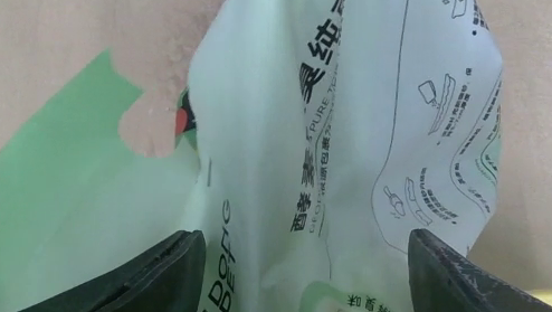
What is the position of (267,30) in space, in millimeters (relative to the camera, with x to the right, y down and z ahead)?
(-2, -32, 123)

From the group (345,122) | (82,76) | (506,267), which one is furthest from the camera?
(82,76)

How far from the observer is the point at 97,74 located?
35.2 centimetres

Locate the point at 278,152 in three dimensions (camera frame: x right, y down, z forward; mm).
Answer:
(1, -1, 132)

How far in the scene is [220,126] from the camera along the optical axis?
136 millimetres

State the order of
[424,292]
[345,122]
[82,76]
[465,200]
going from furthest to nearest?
[82,76] → [465,200] → [345,122] → [424,292]

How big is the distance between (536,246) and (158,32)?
0.282 m

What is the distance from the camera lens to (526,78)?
0.275m

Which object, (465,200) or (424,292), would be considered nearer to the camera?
(424,292)

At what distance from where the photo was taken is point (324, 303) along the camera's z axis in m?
0.150

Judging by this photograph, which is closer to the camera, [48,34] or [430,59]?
[430,59]

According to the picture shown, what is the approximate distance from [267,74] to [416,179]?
0.091 meters

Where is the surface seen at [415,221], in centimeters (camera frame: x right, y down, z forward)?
(5.5, 2.6, 18.3)

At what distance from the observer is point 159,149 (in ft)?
1.105

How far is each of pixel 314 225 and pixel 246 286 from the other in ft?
0.099

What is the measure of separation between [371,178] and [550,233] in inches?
6.21

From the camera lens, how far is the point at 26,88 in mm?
367

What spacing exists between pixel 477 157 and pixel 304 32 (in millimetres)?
114

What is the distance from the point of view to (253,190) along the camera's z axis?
0.131 m

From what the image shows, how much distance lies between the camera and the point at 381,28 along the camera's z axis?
172 mm

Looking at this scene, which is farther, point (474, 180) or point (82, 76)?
point (82, 76)

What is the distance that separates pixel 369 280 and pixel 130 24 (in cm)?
26.6

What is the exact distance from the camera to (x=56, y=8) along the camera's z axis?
1.198 feet
